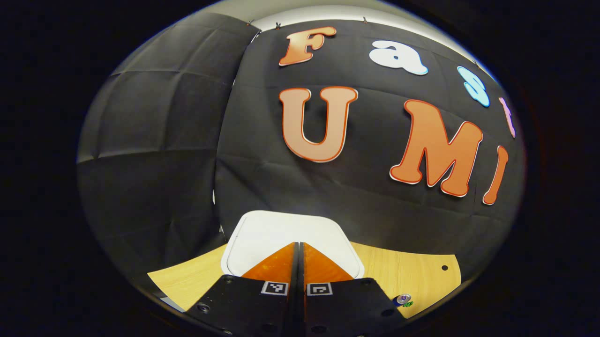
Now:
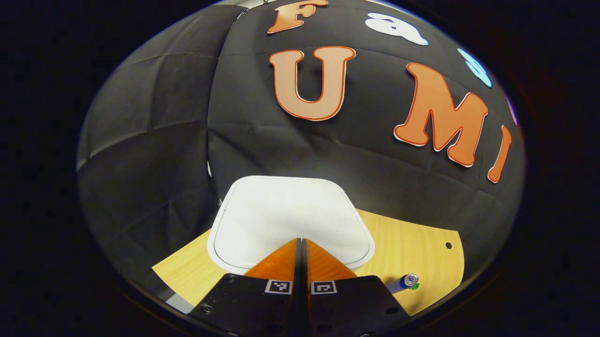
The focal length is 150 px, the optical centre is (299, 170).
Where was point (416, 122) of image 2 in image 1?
[410, 161]
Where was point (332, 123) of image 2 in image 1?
[333, 165]
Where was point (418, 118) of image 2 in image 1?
[413, 157]
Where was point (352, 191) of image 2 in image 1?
[349, 227]
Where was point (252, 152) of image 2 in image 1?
[257, 186]
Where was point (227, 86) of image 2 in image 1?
[239, 120]
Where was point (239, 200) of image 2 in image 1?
[248, 230]
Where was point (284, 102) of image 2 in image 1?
[290, 142]
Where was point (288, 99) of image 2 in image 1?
[294, 140]
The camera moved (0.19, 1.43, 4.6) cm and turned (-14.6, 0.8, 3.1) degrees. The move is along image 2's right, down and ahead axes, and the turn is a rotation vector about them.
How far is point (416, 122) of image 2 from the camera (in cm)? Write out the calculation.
Match in image 1: (410, 161)
Lens distortion: too large to triangulate
Depth ≈ 34.6 cm
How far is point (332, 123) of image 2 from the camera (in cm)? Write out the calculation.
Match in image 1: (333, 165)
Lens distortion: too large to triangulate
Depth ≈ 49.7 cm
